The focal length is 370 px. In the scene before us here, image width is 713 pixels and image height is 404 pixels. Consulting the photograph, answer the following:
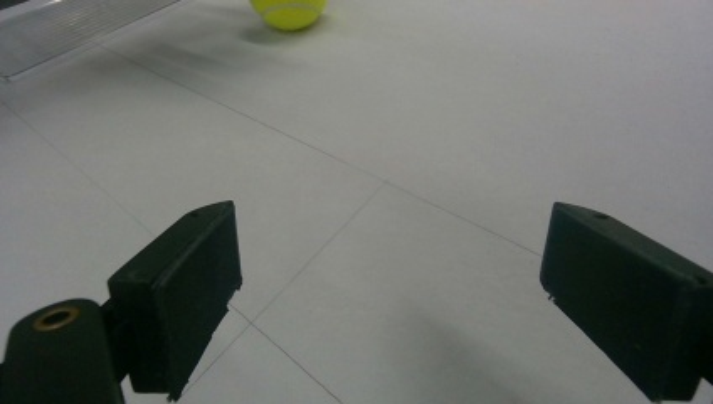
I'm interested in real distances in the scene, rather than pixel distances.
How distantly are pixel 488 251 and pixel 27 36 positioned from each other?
1.582 feet

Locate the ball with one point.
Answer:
[288,12]

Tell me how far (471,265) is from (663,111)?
155mm

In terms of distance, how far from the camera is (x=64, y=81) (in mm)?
301

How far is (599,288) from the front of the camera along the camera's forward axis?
0.078m

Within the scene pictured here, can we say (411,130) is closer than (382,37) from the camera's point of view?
Yes

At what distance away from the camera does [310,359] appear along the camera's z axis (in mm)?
135

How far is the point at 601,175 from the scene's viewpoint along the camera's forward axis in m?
0.178

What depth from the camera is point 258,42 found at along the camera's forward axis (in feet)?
1.011

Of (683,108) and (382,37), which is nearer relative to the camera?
(683,108)

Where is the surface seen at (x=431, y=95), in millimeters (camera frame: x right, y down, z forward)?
(49, -69, 235)

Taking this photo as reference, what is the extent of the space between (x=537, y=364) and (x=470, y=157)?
0.347 feet

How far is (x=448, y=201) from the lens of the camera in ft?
0.582

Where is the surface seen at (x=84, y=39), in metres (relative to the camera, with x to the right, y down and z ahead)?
(-0.262, -0.159, 0.351)

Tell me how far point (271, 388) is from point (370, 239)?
0.072 m

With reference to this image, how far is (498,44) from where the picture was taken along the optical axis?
10.53 inches

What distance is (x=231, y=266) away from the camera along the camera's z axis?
8.8cm

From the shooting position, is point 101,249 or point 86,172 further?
point 86,172
